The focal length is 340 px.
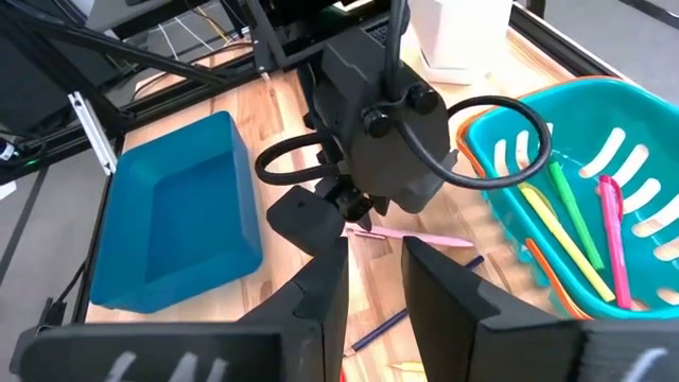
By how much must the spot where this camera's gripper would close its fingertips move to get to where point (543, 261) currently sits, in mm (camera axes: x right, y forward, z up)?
(135, 143, -33)

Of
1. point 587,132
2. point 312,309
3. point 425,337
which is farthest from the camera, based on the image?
point 587,132

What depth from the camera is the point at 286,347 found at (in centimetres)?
3.4

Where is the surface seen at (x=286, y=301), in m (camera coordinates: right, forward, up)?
(-0.011, 0.064, -0.021)

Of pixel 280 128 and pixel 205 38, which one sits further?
pixel 205 38

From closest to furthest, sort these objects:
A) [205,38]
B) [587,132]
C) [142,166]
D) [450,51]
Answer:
[587,132] < [450,51] < [142,166] < [205,38]

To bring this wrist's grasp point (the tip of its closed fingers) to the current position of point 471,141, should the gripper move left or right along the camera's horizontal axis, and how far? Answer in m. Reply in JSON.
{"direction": "right", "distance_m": 0.108}

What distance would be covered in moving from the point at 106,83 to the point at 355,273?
10.199 ft

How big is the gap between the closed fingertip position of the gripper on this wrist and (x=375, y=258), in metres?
0.290

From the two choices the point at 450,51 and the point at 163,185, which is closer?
the point at 450,51

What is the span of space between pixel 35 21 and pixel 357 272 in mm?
608

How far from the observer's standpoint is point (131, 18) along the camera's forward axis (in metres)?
0.922

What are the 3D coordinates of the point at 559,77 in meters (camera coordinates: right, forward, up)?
(0.298, 0.475, 0.158)

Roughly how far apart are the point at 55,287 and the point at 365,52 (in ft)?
7.002

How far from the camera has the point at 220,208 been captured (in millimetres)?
501

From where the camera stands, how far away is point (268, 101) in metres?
0.625

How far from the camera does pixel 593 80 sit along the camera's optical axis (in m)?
0.335

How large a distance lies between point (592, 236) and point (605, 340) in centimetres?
37.9

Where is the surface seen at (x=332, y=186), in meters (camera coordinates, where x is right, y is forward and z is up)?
(-0.011, 0.282, 0.004)

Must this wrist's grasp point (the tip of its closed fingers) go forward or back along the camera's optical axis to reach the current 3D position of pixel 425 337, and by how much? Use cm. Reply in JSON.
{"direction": "back", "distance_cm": 2.6}

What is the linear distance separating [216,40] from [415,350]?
10.011 feet

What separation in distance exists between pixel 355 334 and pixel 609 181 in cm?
30.6

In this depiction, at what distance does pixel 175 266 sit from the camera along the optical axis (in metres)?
0.457

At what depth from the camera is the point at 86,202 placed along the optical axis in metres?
2.004

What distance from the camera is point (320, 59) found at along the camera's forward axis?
190mm

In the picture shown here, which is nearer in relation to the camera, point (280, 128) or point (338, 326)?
point (338, 326)

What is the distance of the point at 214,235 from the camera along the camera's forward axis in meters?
0.475
